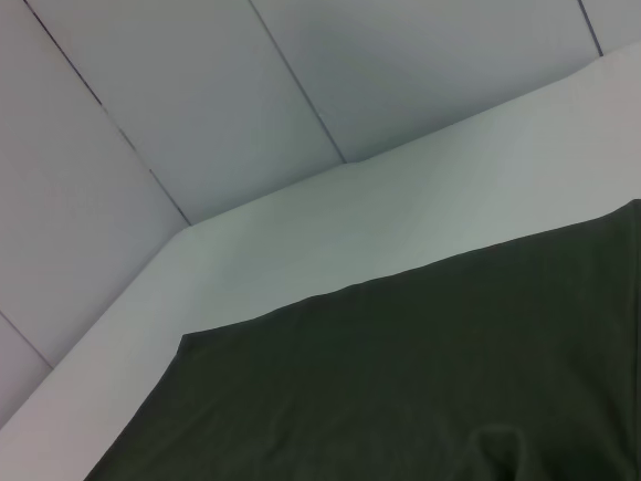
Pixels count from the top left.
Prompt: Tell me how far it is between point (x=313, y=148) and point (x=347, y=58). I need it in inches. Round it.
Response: about 7 inches

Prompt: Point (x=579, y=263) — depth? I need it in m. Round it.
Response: about 0.51 metres

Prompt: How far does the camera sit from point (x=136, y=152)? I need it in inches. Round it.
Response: about 48 inches

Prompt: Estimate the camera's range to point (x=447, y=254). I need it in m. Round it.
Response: about 0.64 metres

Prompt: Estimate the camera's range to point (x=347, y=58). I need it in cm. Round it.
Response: about 96 centimetres

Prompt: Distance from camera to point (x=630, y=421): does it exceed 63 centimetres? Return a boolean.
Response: false

